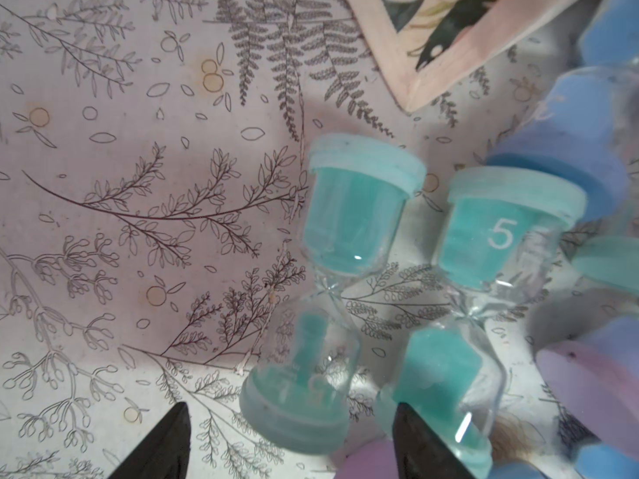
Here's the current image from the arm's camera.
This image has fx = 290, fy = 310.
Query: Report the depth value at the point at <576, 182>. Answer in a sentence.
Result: The camera is separated from the point at <576, 182> by 0.109 meters.
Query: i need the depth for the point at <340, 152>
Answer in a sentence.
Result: The estimated depth of the point at <340, 152> from the camera is 0.099 meters.
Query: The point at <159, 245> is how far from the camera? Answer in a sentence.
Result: The range from the camera to the point at <159, 245> is 0.126 meters.
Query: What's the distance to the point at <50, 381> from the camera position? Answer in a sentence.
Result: The estimated depth of the point at <50, 381> from the camera is 0.123 meters.
